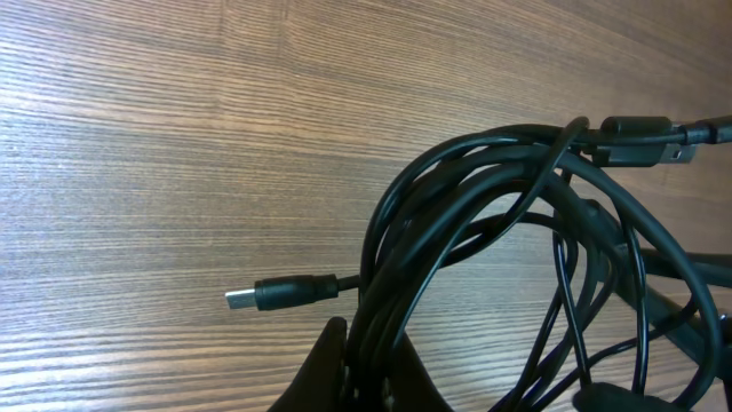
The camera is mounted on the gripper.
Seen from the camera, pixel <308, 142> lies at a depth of 25.5 centimeters.
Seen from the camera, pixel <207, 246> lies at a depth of 23.8 centimeters.
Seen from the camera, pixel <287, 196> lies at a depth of 25.4 centimeters.
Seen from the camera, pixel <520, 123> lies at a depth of 33.6 centimeters.
